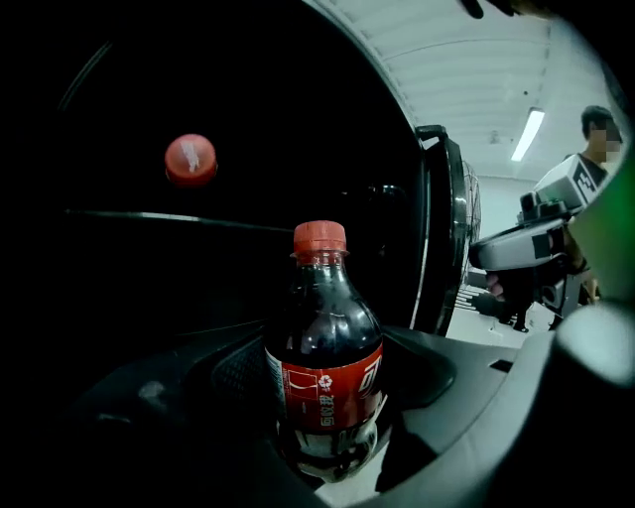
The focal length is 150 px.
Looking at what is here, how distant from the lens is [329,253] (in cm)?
10.7
